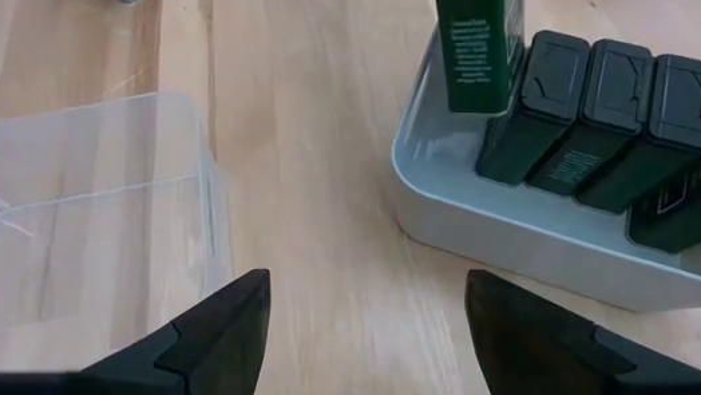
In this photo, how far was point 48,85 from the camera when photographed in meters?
0.355

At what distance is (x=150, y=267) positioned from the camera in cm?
28.6

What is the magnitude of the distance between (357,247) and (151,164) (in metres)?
0.168

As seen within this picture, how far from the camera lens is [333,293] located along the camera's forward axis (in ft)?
0.907

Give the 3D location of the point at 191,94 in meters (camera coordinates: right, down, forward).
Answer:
(-0.129, -0.084, 0.348)

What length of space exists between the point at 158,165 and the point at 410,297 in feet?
0.680

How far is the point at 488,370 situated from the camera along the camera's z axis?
0.308 ft

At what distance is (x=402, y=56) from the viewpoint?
0.359 m

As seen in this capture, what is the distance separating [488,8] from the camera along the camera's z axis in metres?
0.198

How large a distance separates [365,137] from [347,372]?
0.166 meters

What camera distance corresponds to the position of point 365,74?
35.3 cm

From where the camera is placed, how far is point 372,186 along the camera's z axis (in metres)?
0.309

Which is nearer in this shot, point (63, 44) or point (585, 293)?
point (585, 293)

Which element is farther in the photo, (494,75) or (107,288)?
(107,288)

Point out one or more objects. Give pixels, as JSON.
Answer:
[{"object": "clear tray", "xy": [59, 222]}]

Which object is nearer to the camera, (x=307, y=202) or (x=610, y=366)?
(x=610, y=366)

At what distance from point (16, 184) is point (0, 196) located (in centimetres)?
1.4

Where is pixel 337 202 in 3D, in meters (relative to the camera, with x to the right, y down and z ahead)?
(-0.009, 0.004, 0.304)
